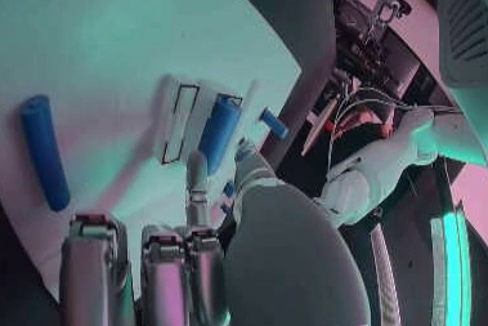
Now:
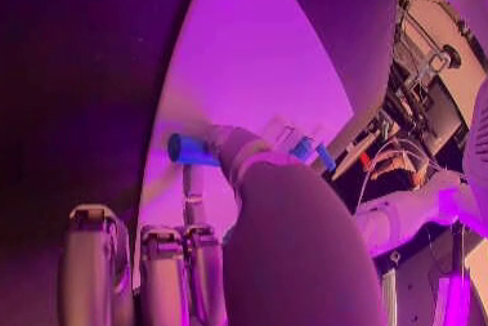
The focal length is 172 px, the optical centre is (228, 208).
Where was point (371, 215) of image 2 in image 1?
[345, 178]
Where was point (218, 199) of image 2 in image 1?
[134, 212]
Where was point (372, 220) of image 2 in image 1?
[347, 184]
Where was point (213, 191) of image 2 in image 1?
[118, 205]
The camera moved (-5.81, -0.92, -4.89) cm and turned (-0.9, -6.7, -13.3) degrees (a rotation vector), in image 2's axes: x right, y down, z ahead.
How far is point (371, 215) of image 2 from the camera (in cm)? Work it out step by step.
Match in image 1: (345, 178)
Lens distortion: too large to triangulate
Depth ≈ 32.8 cm
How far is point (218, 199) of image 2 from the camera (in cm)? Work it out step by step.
Match in image 1: (134, 212)
Lens distortion: too large to triangulate
Depth ≈ 21.1 cm
